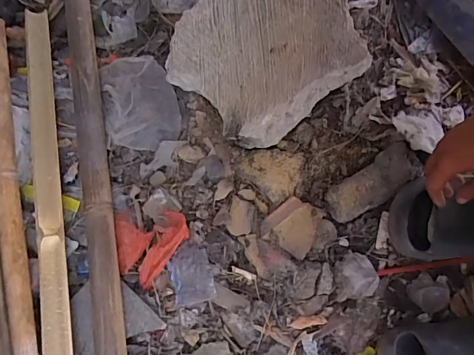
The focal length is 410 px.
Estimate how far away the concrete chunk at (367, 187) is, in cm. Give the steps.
Edges: (330, 215), (413, 155)
Real size ≈ 15.5 cm
Apparent size = √((413 − 330)² + (215 − 155)²) = 102 px
Depth = focal length × real size ÷ apparent size = 410 × 15.5 ÷ 102 = 62.3 cm
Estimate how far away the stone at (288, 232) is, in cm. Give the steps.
Edges: (264, 219), (311, 248)
Real size ≈ 8.4 cm
Apparent size = √((311 − 264)² + (248 − 219)²) = 55 px
Depth = focal length × real size ÷ apparent size = 410 × 8.4 ÷ 55 = 62.6 cm
